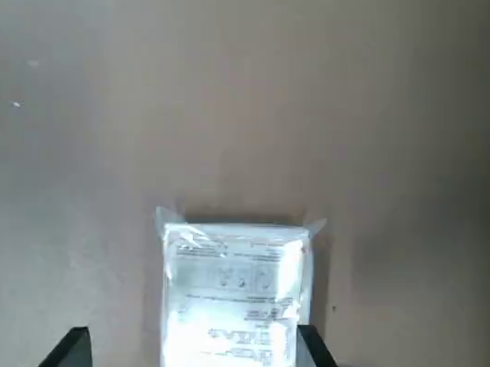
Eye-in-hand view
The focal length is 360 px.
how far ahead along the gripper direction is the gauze I'd say 0.9 in.
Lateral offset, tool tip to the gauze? Probably 0.7 in to the right.
